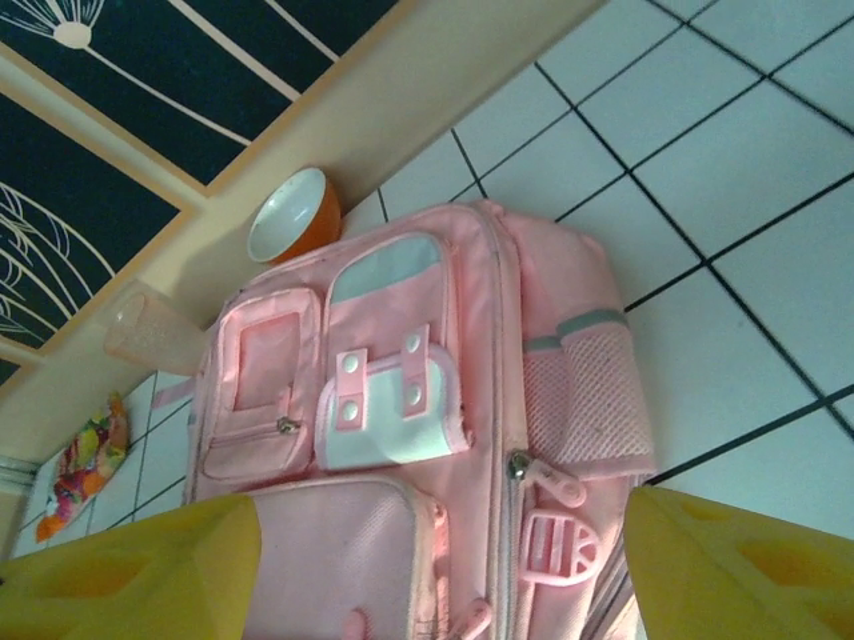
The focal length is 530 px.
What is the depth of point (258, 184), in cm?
58.3
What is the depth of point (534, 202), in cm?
41.8
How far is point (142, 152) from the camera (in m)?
0.534
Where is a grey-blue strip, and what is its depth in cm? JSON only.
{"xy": [414, 254], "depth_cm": 37.0}
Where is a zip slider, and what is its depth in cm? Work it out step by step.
Position in the image: (526, 470)
Edges: (509, 459), (585, 499)
Size in the image = √((585 − 509)² + (499 − 459)²) = 86 px
Actual size ≈ 4.2 cm
Depth = focal length × actual size / size in the image = 530 × 4.2 / 86 = 25.9 cm
